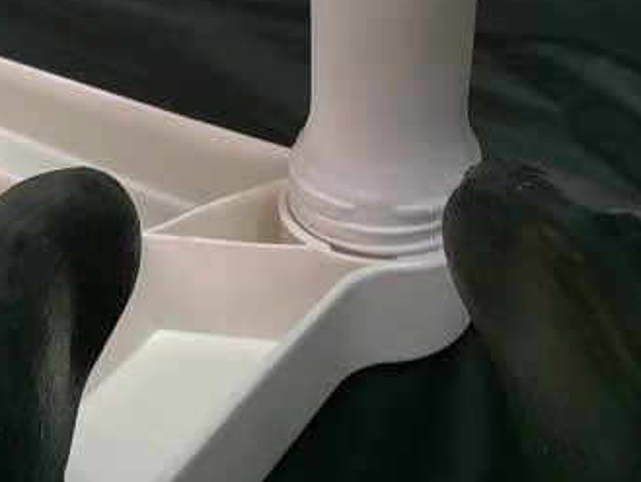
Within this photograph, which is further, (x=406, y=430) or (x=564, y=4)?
(x=564, y=4)

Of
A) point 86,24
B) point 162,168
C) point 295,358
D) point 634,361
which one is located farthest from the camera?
point 86,24

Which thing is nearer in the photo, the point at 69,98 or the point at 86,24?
the point at 69,98

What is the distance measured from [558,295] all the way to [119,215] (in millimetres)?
51

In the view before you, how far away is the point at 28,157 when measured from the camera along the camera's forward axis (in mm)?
262

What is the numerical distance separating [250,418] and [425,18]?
0.303ft

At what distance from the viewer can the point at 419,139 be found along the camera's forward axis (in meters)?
0.190

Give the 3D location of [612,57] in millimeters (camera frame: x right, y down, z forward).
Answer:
(116, -74, 328)

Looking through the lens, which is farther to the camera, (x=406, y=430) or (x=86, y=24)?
(x=86, y=24)

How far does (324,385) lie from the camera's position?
0.636 ft

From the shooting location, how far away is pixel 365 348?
0.665 feet

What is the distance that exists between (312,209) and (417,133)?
0.032 m

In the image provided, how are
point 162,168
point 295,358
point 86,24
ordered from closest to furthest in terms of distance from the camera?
point 295,358 → point 162,168 → point 86,24

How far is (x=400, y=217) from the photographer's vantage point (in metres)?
0.197

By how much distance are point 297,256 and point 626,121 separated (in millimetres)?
152

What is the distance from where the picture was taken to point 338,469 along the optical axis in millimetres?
186

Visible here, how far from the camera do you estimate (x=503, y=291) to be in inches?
3.57

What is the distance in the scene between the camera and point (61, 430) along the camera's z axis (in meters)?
0.077

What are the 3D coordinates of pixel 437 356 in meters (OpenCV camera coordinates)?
(0.029, 0.029, 0.211)

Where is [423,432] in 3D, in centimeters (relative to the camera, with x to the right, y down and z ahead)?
(2.3, 4.4, 19.4)

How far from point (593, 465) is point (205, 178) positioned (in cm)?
17.8

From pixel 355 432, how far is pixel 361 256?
0.135 ft

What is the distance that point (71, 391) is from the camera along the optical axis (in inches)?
3.25
